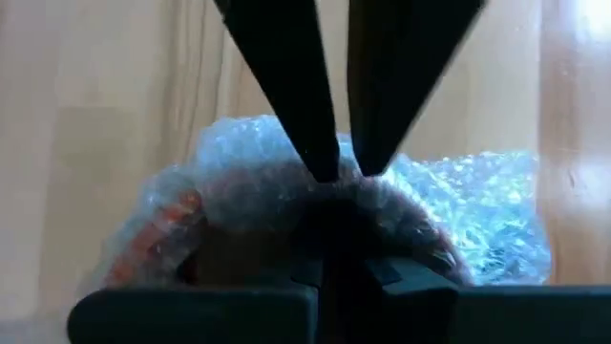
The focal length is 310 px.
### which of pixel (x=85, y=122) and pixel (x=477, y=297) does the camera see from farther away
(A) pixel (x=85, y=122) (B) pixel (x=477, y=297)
A

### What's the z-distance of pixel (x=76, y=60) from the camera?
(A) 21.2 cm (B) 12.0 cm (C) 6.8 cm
B

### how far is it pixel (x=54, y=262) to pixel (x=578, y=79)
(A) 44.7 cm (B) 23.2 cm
B

